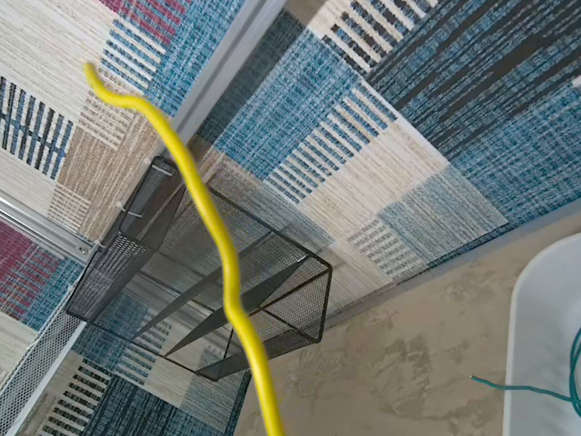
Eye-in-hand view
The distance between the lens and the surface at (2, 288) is 782 mm.
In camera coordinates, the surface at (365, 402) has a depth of 567 mm.
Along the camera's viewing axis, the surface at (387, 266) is 669 mm out.
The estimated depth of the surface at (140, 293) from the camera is 881 mm.
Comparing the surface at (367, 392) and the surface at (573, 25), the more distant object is the surface at (367, 392).
